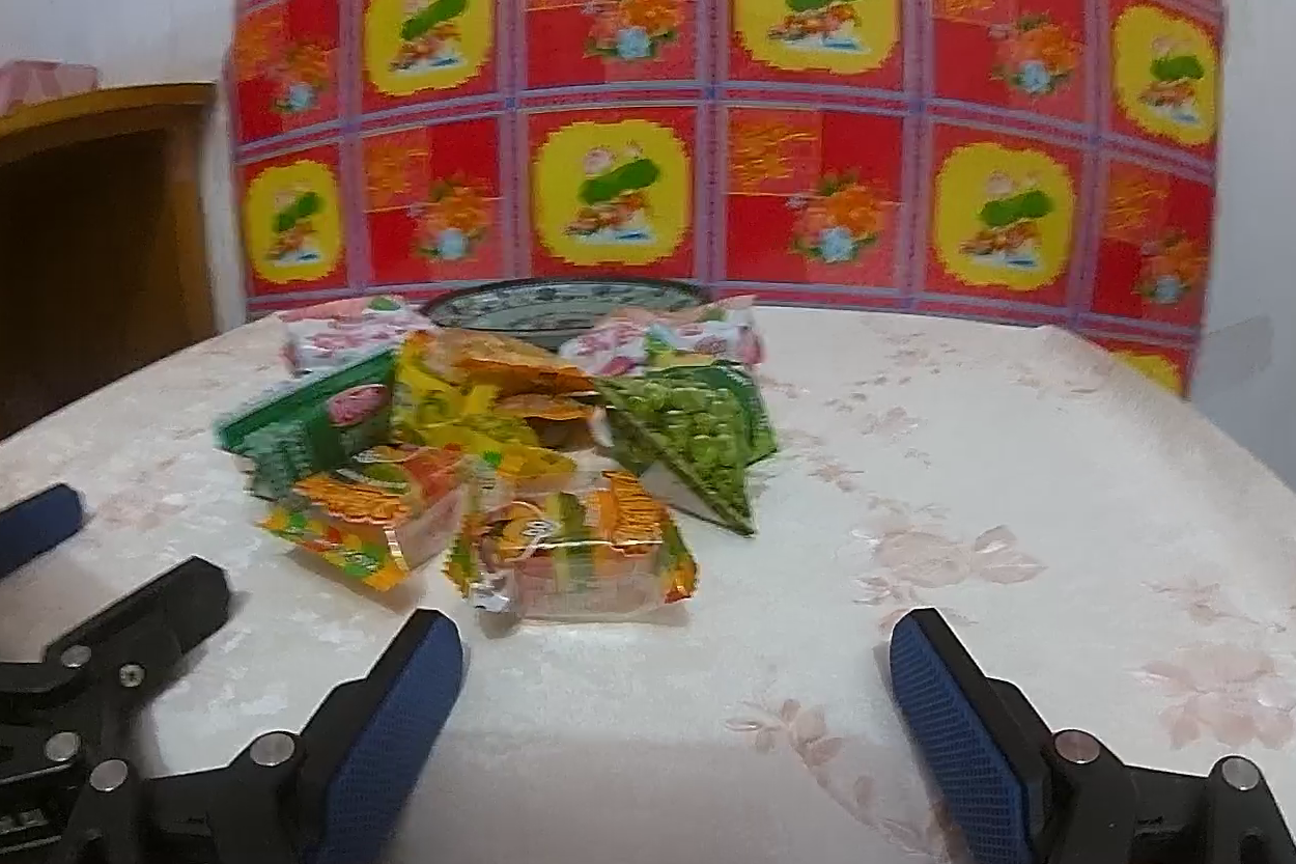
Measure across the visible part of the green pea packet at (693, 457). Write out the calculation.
True size ≈ 4.4 cm
Opposite edges: (678, 366), (704, 516)
Size in the image = sqrt((704 - 678)^2 + (516 - 366)^2) = 152 px
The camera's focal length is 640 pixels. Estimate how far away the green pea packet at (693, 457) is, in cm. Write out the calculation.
Depth = focal length * true size / size in the image = 640 * 4.4 / 152 = 18.5 cm
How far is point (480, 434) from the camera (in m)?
0.18
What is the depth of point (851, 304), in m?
0.45
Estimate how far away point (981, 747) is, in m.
0.07
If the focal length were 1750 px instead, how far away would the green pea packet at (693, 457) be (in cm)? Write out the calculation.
Depth = focal length * true size / size in the image = 1750 * 4.4 / 152 = 50.7 cm
